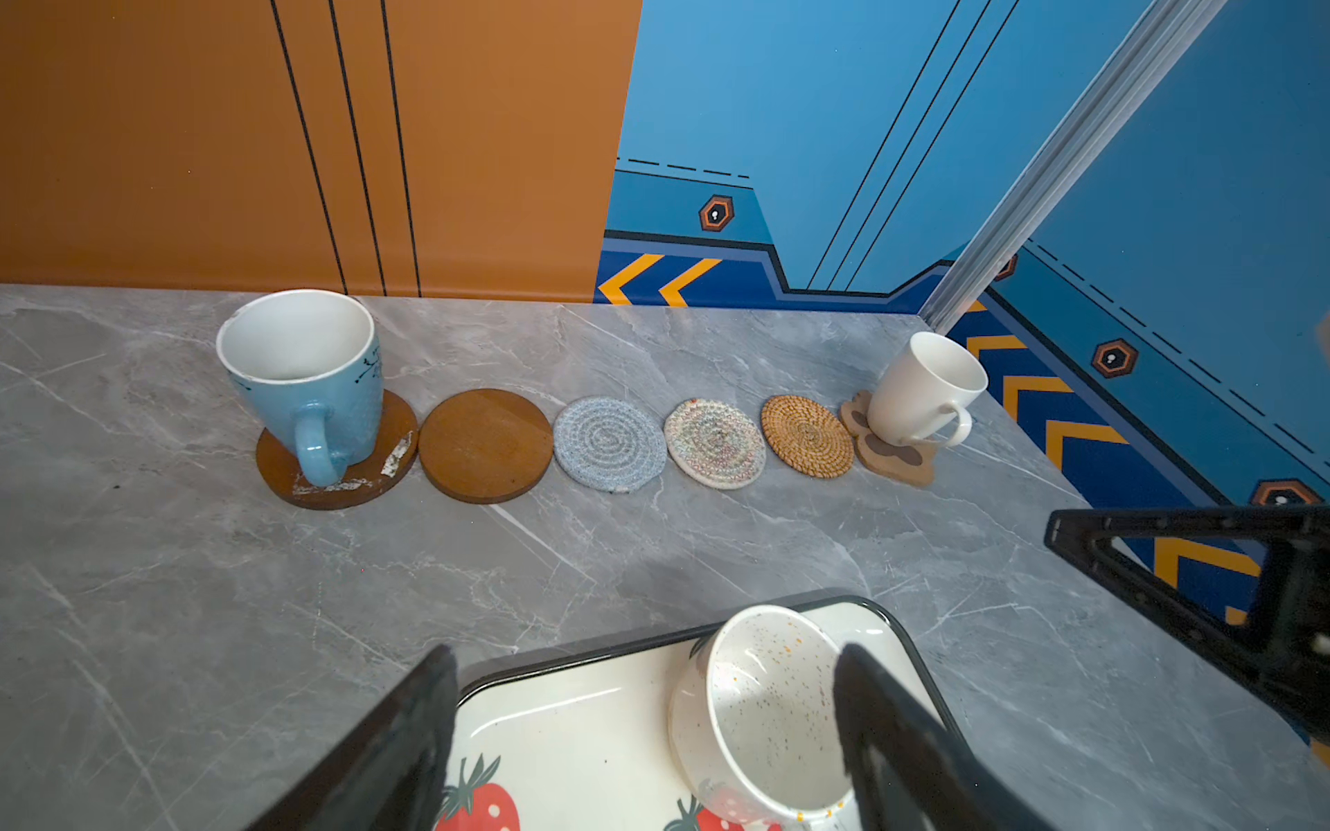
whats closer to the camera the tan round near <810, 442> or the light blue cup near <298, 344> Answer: the light blue cup
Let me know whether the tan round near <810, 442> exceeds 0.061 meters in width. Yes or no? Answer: yes
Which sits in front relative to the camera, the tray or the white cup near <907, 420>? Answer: the tray
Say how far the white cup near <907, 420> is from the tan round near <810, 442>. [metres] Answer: 0.101 meters
